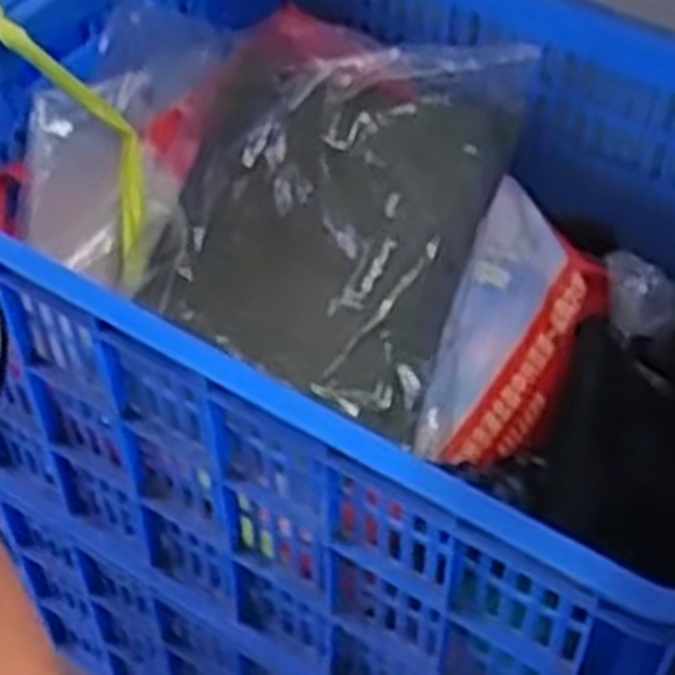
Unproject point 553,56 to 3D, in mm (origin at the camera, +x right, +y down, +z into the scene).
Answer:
(151, -195, 898)

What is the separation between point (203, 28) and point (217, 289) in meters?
0.282

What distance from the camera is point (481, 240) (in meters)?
0.922

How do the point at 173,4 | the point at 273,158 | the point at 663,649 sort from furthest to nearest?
the point at 173,4
the point at 273,158
the point at 663,649

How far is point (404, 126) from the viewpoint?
0.910 metres

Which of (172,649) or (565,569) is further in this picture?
(172,649)

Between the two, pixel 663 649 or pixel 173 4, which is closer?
pixel 663 649

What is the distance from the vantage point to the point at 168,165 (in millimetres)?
971

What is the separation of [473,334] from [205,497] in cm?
22.3

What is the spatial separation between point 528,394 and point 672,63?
0.802ft

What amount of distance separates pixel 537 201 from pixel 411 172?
160 mm

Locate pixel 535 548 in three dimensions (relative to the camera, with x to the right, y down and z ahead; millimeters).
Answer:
(96, 102, 618)

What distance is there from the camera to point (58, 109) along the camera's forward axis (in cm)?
91.4

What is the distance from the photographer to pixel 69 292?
0.715 meters

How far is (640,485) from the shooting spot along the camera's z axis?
0.888 m

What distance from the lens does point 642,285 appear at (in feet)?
3.152

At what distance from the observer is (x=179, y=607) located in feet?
3.098

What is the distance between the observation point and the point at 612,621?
24.25 inches

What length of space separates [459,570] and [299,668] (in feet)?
0.762

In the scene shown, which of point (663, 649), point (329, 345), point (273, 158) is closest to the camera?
point (663, 649)

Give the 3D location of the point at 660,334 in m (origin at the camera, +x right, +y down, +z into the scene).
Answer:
(0.245, -0.002, 0.974)

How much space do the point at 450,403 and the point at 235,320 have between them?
165 mm
